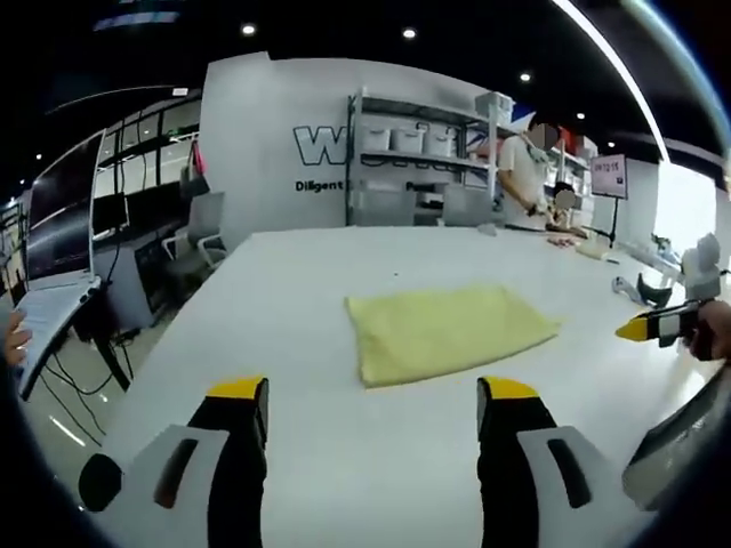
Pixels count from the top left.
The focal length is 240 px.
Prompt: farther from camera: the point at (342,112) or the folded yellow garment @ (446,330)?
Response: the point at (342,112)

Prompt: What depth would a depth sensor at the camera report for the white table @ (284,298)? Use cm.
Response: roughly 46 centimeters

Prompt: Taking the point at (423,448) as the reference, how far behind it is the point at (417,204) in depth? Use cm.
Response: roughly 234 centimeters

